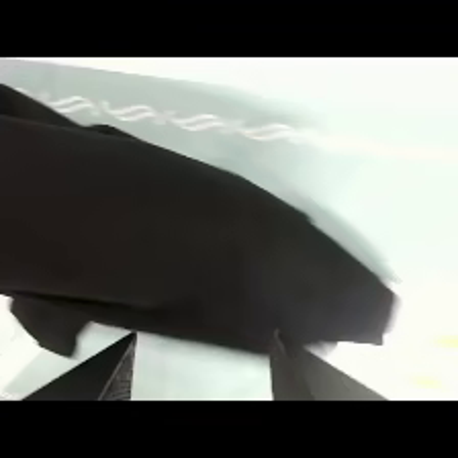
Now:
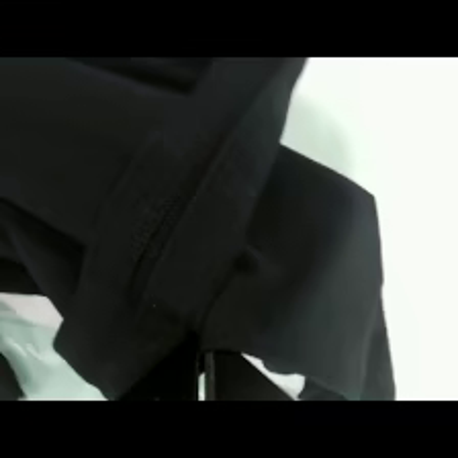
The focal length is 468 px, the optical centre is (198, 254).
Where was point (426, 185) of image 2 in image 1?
out of view
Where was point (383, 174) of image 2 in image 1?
out of view
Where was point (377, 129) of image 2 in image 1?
out of view
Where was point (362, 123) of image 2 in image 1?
out of view
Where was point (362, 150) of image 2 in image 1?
out of view
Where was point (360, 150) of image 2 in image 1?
out of view
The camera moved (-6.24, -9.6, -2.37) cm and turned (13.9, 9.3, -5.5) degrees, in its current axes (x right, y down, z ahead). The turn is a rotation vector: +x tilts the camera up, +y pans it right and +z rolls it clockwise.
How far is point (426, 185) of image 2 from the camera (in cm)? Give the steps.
Match in image 1: out of view, so can't triangulate
Estimated depth: about 23.6 cm
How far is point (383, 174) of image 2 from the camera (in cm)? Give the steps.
Match in image 1: out of view, so can't triangulate
Estimated depth: about 23.8 cm
